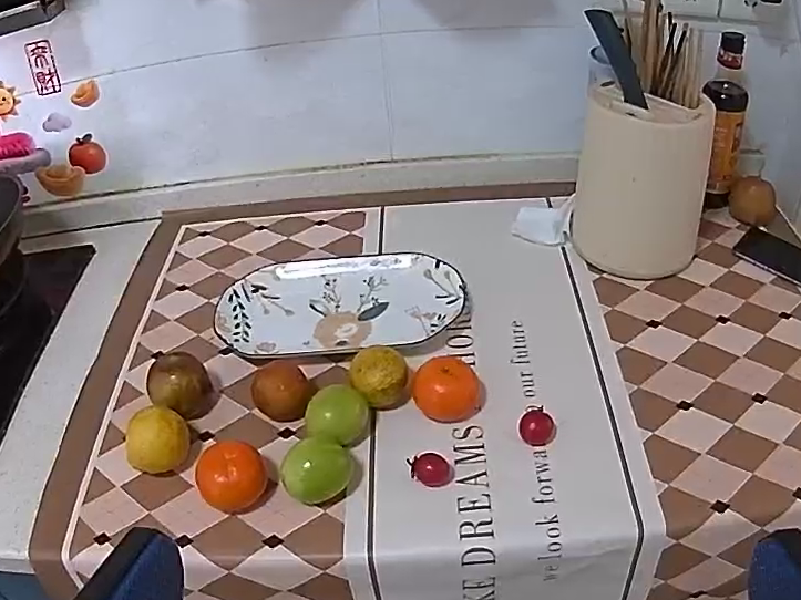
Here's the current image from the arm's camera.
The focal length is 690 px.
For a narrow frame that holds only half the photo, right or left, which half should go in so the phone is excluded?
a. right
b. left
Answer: b.
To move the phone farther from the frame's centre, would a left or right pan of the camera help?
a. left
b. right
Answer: a.
